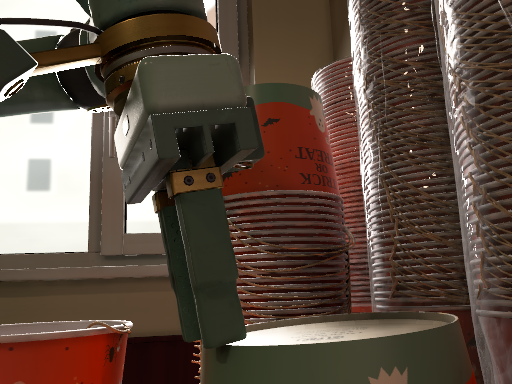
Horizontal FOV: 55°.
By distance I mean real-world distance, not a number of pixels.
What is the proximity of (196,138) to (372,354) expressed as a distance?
0.399ft

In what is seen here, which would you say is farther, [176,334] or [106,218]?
[106,218]

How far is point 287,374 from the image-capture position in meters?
0.21

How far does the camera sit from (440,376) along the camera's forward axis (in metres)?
0.21

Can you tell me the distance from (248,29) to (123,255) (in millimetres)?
842

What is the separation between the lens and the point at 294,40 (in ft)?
5.15

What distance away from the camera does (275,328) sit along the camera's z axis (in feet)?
1.10

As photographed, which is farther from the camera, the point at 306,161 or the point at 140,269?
the point at 140,269

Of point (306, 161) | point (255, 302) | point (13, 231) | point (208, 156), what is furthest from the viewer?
point (13, 231)

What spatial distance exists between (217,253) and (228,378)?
0.06 meters

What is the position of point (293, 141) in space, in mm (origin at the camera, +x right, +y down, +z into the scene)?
(43, -58, 564)

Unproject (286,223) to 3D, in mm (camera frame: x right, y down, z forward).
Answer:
(33, 34, 532)

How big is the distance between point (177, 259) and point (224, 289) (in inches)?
1.86

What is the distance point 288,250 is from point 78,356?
250mm

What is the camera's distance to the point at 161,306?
1.34m

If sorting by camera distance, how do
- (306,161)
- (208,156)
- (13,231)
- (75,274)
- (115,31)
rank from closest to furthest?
(208,156) → (115,31) → (306,161) → (75,274) → (13,231)

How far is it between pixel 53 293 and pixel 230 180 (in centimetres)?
93.9

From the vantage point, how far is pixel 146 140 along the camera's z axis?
222 millimetres

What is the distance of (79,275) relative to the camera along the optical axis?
1265 mm

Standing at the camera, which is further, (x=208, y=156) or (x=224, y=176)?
(x=224, y=176)

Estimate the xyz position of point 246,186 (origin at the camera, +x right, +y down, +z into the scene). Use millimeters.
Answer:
(-11, -6, 551)

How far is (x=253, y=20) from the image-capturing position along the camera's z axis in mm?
1561

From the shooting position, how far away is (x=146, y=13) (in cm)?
24.7
